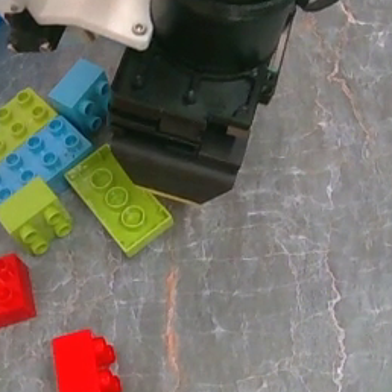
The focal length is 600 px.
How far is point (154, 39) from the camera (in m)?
0.251
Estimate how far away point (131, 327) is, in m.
0.312
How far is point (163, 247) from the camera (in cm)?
33.0
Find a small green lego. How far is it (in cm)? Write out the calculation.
Location: (37, 216)
Edges: (15, 192), (50, 240)
Size in pixels = √((50 - 15)² + (240 - 192)²) = 59 px
Actual size ≈ 3.4 cm
Depth = focal length · actual size / size in pixels = 600 · 3.4 / 59 = 34.6 cm
